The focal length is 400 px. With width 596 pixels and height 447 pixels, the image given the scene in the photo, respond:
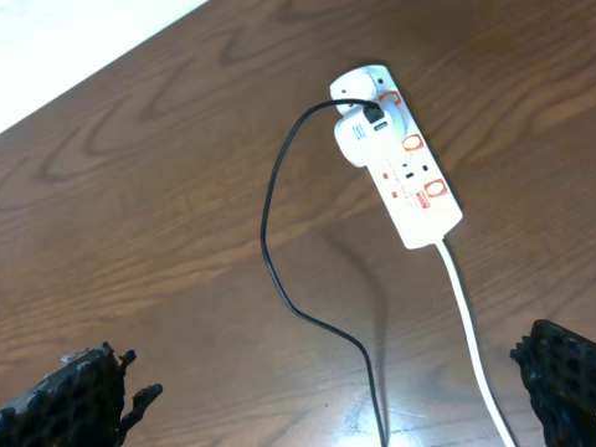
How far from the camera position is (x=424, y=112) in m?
0.444

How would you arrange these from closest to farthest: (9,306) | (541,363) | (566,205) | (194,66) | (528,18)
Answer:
(541,363) → (566,205) → (528,18) → (194,66) → (9,306)

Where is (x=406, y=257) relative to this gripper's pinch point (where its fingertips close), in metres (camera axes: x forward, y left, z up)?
(0.336, -0.115, -0.002)

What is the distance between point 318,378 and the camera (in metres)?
0.447

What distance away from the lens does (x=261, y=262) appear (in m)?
0.483

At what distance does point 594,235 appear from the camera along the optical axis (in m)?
0.379

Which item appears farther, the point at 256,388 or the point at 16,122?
the point at 16,122

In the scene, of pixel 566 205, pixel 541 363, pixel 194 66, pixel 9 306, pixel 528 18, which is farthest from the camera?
pixel 9 306

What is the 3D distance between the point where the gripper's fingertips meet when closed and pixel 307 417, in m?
0.395

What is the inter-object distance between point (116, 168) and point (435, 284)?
1.462 ft

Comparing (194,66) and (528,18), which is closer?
(528,18)

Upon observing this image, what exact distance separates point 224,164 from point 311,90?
0.467ft

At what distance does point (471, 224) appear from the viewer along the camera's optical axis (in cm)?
41.6

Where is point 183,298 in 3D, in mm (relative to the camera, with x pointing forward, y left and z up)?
(510, 144, -94)

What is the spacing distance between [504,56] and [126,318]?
21.76 inches

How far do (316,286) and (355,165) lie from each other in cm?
14.2

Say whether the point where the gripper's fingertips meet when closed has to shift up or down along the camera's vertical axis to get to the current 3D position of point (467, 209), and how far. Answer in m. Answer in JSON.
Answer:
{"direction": "up", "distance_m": 0.049}

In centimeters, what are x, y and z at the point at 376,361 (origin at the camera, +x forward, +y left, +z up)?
(42.9, -8.5, -14.8)

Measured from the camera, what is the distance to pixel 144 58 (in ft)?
1.873

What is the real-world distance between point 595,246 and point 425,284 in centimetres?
16.4

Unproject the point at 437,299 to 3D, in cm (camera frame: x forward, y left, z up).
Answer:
(41.7, -14.6, -8.0)

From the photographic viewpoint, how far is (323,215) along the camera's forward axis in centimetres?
46.6

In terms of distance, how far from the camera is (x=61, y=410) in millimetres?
74

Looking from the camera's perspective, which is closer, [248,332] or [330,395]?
[330,395]

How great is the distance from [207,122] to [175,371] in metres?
0.319

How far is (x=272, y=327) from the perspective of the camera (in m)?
0.470

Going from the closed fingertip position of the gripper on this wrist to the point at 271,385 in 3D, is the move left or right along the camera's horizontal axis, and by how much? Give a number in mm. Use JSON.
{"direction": "left", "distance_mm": 32}
